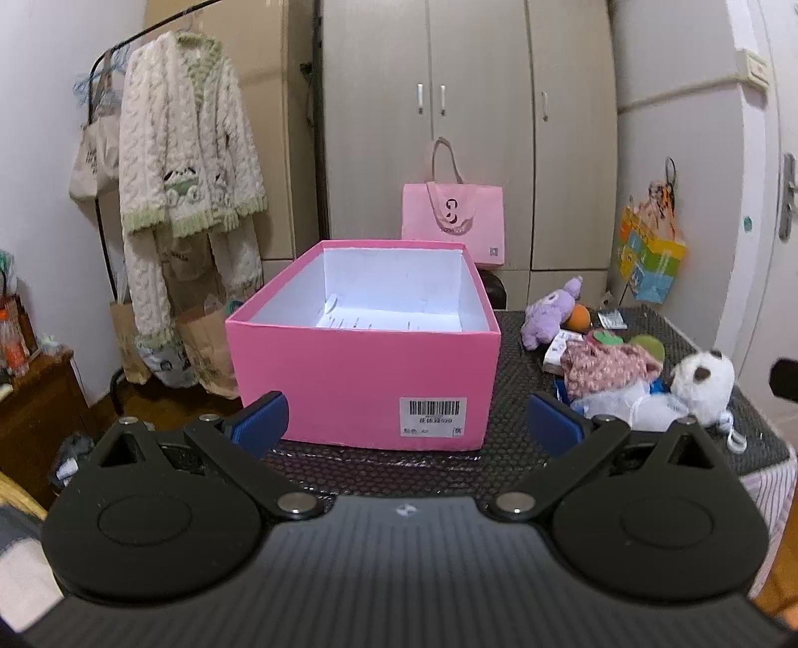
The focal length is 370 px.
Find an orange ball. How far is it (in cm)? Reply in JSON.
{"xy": [577, 322], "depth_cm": 46.9}
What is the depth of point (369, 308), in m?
0.557
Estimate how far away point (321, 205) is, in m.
1.372
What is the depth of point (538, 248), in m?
1.260
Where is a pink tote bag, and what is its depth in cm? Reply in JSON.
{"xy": [461, 212], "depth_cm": 110.9}
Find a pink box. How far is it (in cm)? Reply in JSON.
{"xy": [378, 340], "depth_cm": 25.6}
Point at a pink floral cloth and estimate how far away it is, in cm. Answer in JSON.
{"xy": [591, 368], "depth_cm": 31.4}
